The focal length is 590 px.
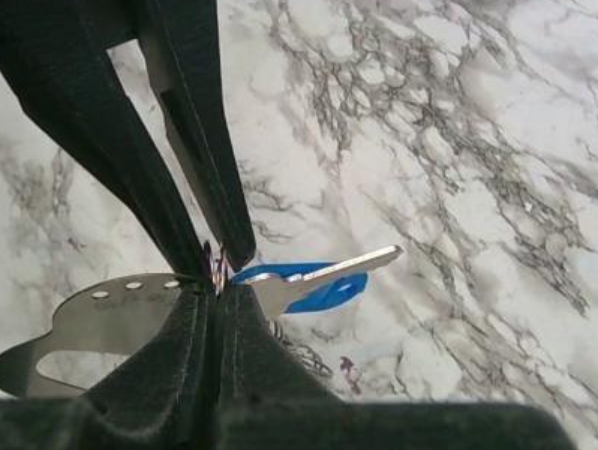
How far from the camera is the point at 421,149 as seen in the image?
48.0cm

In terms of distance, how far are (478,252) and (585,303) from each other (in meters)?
0.08

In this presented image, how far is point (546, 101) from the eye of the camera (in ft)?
1.73

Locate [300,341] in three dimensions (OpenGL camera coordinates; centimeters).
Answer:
(0.0, -7.4, -37.6)

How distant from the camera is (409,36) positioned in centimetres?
55.6

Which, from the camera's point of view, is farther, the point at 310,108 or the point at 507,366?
the point at 310,108

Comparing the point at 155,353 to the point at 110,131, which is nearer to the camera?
the point at 155,353

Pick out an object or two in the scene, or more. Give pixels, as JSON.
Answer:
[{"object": "silver key", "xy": [331, 270]}, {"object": "thin silvery keyring", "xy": [215, 261]}, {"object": "blue tag", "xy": [307, 294]}]

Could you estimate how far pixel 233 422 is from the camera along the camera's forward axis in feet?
0.10

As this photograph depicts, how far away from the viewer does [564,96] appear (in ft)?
1.75

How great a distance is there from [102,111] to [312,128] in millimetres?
363

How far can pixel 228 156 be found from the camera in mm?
142

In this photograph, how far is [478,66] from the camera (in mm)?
543

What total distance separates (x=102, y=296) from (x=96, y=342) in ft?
0.05

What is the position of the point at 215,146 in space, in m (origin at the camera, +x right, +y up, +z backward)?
(-0.020, 0.019, -0.139)

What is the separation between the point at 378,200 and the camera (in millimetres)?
446

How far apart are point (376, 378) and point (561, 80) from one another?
34.2 cm

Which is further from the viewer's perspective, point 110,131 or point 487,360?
point 487,360
